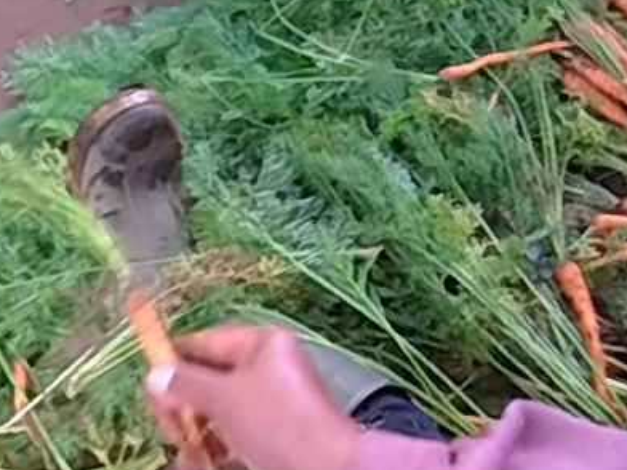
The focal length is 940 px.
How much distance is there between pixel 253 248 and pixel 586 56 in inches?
16.03

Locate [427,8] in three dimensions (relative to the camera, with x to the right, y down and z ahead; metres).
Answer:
(0.117, -0.233, 0.950)

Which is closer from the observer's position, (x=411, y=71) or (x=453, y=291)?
(x=453, y=291)

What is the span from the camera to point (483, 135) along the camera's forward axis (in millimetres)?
884

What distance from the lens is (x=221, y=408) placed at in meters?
0.491

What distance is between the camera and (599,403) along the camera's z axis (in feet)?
2.551

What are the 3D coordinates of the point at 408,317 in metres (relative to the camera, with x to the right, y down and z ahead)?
(0.087, 0.075, 0.849)

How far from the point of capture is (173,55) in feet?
3.480

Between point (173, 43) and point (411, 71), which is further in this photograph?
point (173, 43)

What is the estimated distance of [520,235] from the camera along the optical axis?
0.863 m

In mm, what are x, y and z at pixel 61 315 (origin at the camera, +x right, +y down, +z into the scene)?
(-216, 69, 852)

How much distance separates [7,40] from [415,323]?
0.671 metres

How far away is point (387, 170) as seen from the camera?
0.858m

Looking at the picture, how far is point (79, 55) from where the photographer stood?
43.30 inches

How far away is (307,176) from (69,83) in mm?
315

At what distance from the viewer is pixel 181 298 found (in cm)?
77.5

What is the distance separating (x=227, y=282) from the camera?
30.67 inches

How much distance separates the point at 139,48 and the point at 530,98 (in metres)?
0.444

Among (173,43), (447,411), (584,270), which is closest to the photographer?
(447,411)

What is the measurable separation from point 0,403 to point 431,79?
1.664 ft

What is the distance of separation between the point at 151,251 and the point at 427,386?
0.858 feet

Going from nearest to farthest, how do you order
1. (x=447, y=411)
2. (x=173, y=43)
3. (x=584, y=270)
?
(x=447, y=411), (x=584, y=270), (x=173, y=43)

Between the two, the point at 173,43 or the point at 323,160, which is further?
the point at 173,43
